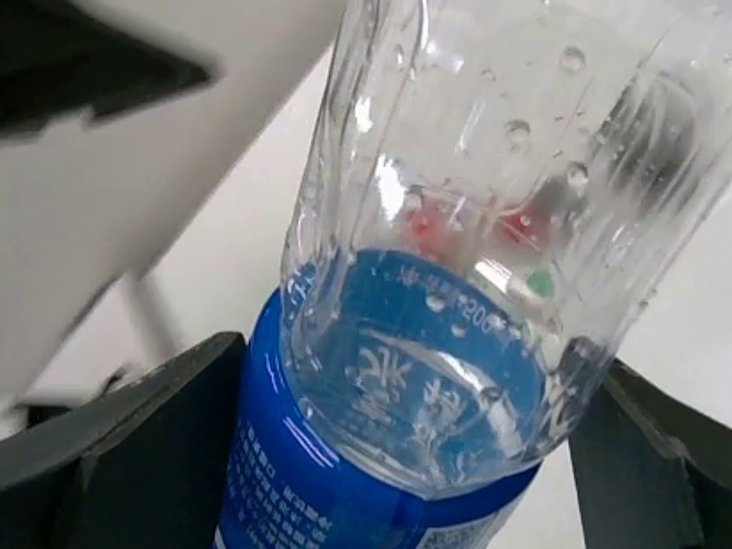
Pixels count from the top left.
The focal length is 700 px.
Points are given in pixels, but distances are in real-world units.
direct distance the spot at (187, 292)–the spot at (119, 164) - 16.8 centimeters
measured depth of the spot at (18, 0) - 31.5 centimeters
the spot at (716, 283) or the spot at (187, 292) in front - The spot at (716, 283)
